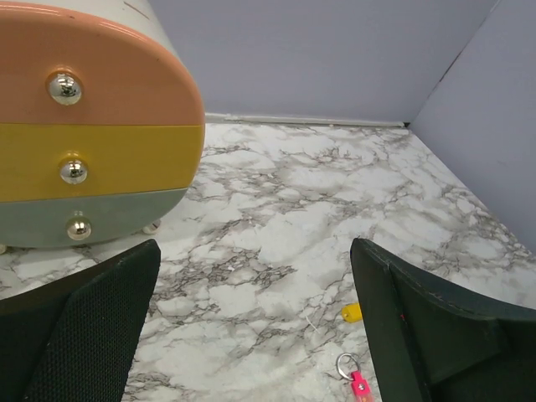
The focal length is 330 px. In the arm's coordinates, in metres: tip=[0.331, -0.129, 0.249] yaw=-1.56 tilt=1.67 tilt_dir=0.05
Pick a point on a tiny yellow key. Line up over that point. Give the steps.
Tiny yellow key: at (350, 311)
Going straight down, the gripper lands at: (182, 398)
Gap right in the picture ≈ 0.195 m
Gap up in the picture ≈ 0.116 m
Picture right, in the arm's axes = (cos(yaw), sin(yaw)) = (cos(-1.56), sin(-1.56)) = (0.011, -1.000)
Picture up, in the arm's axes = (-sin(yaw), cos(yaw)) = (1.000, 0.011)
Move = gap right × picture right + gap up × picture up = 0.195 × (0.011, -1.000) + 0.116 × (1.000, 0.011) = (0.118, -0.194) m
New position = tip + move = (0.331, -0.129) + (0.118, -0.194) = (0.449, -0.323) m
Length of the move = √(0.118² + (-0.194)²) = 0.227 m
Already lined up (within 0.02 m)? 0.227 ≥ 0.02, so no
